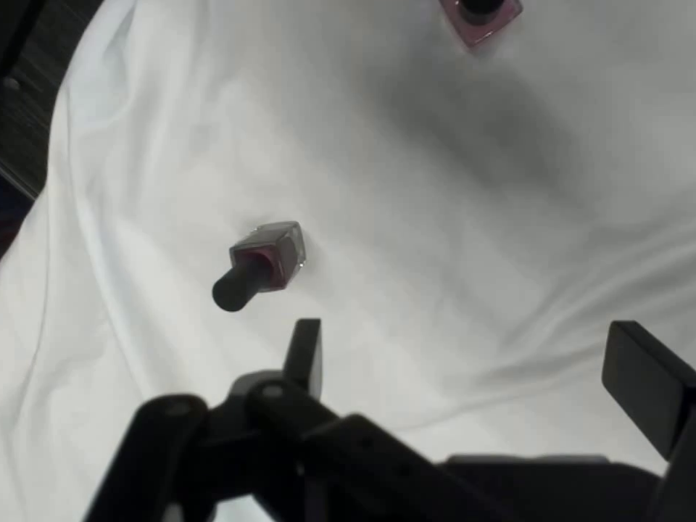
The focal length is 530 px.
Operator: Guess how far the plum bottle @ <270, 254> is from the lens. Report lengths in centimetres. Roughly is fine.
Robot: Roughly 27 cm from the viewpoint.
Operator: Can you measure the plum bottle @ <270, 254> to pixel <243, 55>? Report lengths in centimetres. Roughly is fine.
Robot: Around 11 cm.
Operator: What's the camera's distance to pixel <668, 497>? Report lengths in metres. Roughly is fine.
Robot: Around 0.07 m.
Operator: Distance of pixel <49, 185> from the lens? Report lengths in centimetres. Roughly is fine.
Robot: It's about 33 cm away.
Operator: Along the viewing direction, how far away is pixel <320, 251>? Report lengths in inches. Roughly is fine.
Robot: Approximately 12 in.
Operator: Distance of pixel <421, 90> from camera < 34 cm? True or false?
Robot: True
